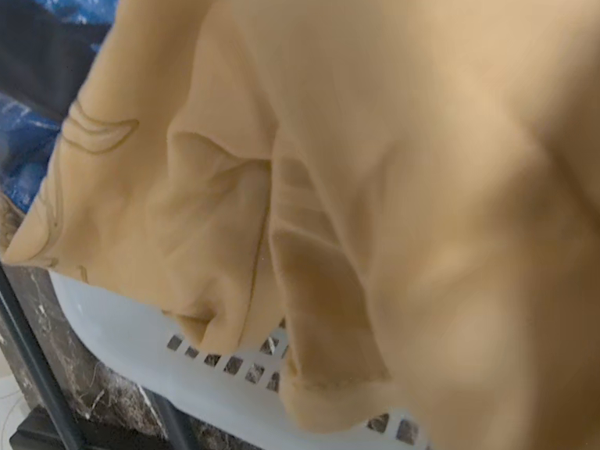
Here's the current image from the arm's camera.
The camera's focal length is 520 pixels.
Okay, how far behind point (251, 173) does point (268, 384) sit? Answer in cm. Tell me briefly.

By about 9.0 cm.

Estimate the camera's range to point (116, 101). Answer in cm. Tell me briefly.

Around 12.3 cm.

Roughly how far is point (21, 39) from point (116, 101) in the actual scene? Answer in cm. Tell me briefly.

roughly 2.7 cm

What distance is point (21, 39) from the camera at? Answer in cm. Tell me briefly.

Somewhere near 11.7 cm.

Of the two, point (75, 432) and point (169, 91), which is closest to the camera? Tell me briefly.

Point (169, 91), it seems.

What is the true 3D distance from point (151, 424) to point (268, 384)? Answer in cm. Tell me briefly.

approx 28.3 cm

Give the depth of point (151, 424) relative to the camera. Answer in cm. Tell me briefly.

Point (151, 424) sits about 45.0 cm away.

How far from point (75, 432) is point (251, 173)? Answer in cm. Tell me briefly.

Close to 44.0 cm.

